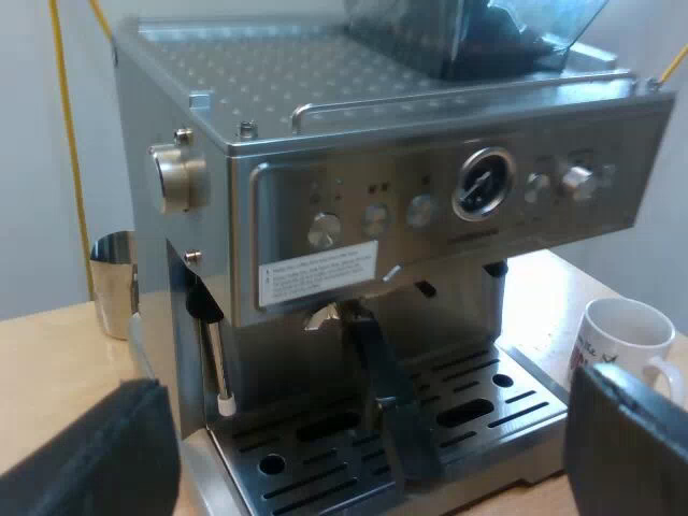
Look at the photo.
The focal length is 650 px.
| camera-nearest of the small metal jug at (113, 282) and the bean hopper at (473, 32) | bean hopper |
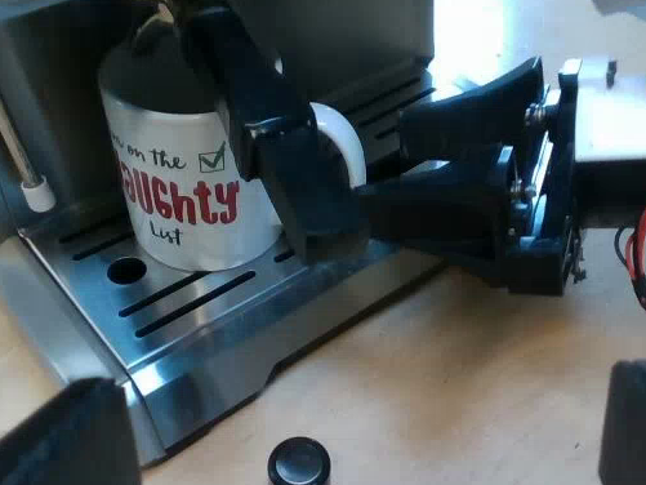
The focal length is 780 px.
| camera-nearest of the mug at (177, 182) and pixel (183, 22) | pixel (183, 22) |
